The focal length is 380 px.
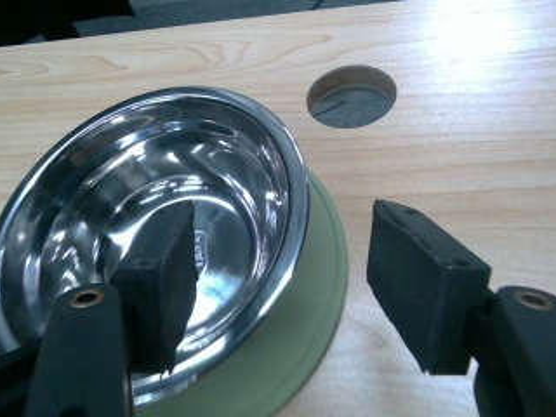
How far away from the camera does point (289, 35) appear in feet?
0.841

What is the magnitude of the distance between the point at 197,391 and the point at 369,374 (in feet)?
0.222

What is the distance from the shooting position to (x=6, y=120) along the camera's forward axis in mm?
285

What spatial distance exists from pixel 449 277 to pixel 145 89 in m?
0.248

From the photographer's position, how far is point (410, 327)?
0.278 ft

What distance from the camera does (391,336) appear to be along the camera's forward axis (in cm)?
14.9

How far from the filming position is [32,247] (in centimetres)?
16.2

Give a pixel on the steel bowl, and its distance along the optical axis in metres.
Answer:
(89, 212), 0.179 metres

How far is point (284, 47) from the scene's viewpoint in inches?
9.90

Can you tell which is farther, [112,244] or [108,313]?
[112,244]

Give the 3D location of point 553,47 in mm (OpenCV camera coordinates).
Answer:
(140, -82, 203)

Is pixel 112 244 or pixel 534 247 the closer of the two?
pixel 534 247

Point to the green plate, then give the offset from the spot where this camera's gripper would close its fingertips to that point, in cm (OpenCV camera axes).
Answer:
(317,287), offset (1.6, 2.7, 4.9)

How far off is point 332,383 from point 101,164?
0.142m

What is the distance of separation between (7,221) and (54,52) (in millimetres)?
235

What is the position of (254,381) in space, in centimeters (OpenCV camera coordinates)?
(-0.9, 6.8, 14.7)

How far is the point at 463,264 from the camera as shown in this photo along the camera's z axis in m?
0.075

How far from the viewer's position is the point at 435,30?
8.98 inches

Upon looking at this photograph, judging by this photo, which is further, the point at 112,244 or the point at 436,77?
the point at 436,77
